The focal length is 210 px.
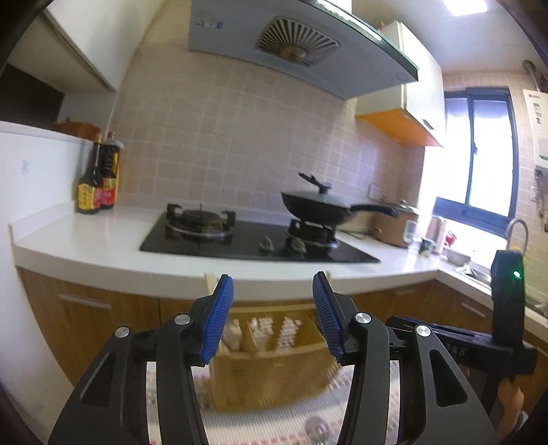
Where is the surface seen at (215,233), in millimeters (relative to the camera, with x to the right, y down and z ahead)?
(-167, 18, 594)

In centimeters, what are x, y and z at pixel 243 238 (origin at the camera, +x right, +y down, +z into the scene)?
(-9.2, 3.4, 62.6)

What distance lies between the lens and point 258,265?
45.8 cm

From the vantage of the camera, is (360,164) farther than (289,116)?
Yes

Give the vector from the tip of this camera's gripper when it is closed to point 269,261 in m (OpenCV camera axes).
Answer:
(-0.010, 0.046, 0.366)

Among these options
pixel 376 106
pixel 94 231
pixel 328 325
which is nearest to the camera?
pixel 328 325

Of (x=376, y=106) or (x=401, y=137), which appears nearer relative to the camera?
(x=376, y=106)

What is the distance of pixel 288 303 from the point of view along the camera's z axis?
1.472 feet

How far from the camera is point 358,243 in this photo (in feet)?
3.071

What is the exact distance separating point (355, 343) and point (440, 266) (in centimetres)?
106.1

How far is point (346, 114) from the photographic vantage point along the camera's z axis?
103.4cm

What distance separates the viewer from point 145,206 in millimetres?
795

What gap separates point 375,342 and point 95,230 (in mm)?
610

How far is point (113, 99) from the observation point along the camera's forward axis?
22.98 inches

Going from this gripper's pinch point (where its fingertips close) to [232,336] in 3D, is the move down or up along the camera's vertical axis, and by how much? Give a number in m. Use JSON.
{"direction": "down", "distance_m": 0.098}

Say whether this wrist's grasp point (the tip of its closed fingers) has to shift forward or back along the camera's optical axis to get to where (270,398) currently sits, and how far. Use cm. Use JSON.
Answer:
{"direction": "forward", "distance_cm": 8.0}

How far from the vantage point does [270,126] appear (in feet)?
2.984

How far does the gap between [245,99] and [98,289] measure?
913mm

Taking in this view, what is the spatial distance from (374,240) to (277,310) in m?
1.001

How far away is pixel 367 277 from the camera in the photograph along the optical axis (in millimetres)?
517

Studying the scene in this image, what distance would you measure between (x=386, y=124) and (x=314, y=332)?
4.040 feet

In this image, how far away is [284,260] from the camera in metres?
0.517

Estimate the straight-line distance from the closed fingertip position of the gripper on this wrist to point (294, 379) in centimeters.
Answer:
16.9

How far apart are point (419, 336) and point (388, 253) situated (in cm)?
91.8

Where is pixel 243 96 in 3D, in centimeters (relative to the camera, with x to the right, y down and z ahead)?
(-14.0, -59.9, 82.6)

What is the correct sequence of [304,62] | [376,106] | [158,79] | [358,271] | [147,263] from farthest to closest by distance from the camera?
1. [376,106]
2. [304,62]
3. [158,79]
4. [358,271]
5. [147,263]

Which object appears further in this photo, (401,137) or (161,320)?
(401,137)
